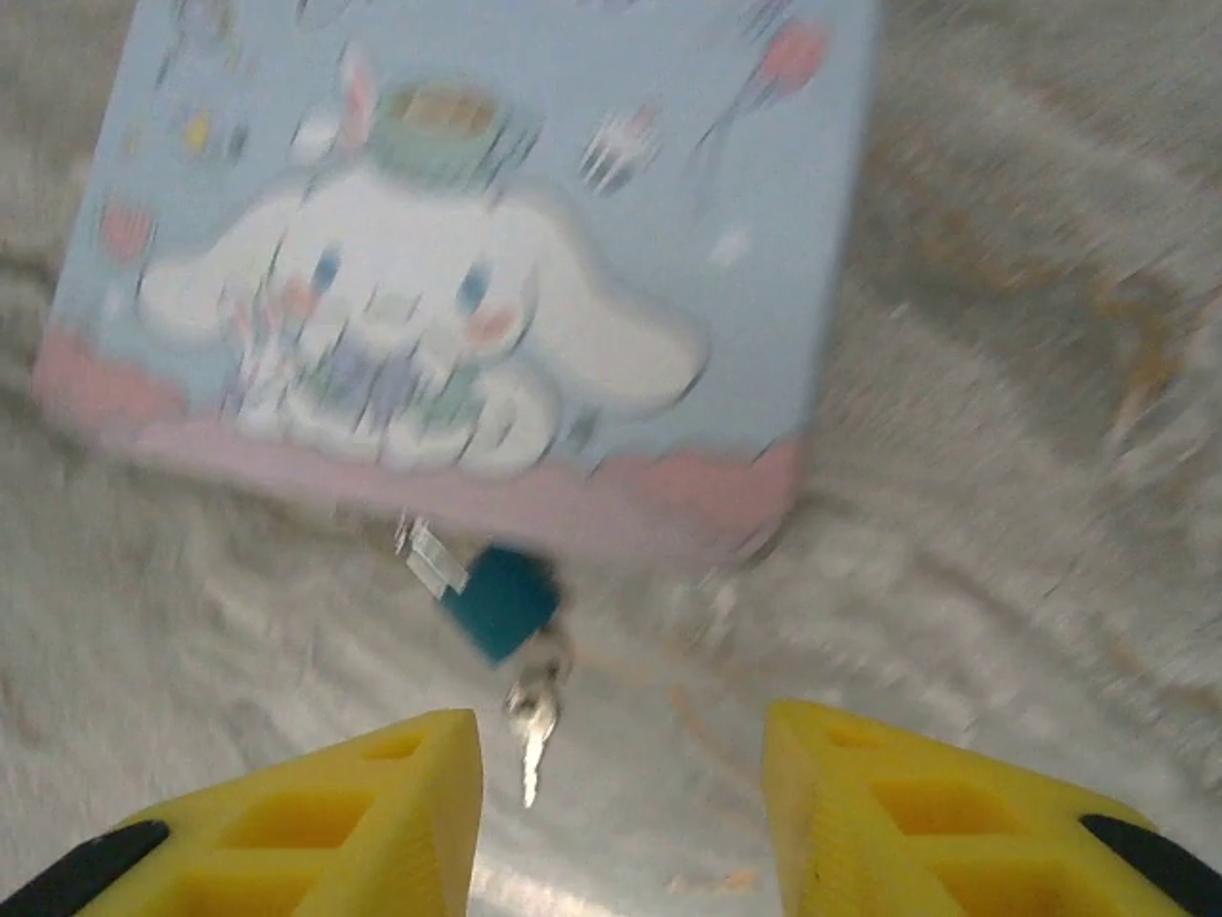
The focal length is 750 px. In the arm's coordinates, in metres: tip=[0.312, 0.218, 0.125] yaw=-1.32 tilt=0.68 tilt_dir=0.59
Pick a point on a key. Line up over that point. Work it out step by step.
Key: pixel (535, 736)
Going straight down, the gripper lands at: (727, 670)
Error right in the picture ~ -0.053 m
Error up in the picture ~ -0.018 m
Picture right, in the arm's axes = (cos(yaw), sin(yaw)) = (cos(-1.32), sin(-1.32)) = (0.248, -0.969)
Picture up, in the arm's axes = (-sin(yaw), cos(yaw)) = (0.969, 0.248)
Move = error right * picture right + error up * picture up = -0.053 * (0.248, -0.969) + (-0.018) * (0.969, 0.248) = (-0.031, 0.047) m
Goal = tip + move = (0.312, 0.218) + (-0.031, 0.047) = (0.281, 0.265) m
Length of the move = sqrt((-0.031)**2 + 0.047**2) = 0.056 m
Already lined up (within 0.02 m)? 0.056 >= 0.02, so no
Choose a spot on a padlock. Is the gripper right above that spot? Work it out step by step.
Padlock: pixel (501, 602)
Going straight down, the gripper lands at: (727, 670)
Error right in the picture ~ -0.057 m
Error up in the picture ~ 0.019 m
Picture right, in the arm's axes = (cos(yaw), sin(yaw)) = (cos(-1.32), sin(-1.32)) = (0.248, -0.969)
Picture up, in the arm's axes = (-sin(yaw), cos(yaw)) = (0.969, 0.248)
Move = error right * picture right + error up * picture up = -0.057 * (0.248, -0.969) + 0.019 * (0.969, 0.248) = (0.004, 0.060) m
Goal = tip + move = (0.312, 0.218) + (0.004, 0.060) = (0.316, 0.278) m
Length of the move = sqrt(0.004**2 + 0.060**2) = 0.060 m
Lined up (within 0.02 m)? 0.060 >= 0.02, so no
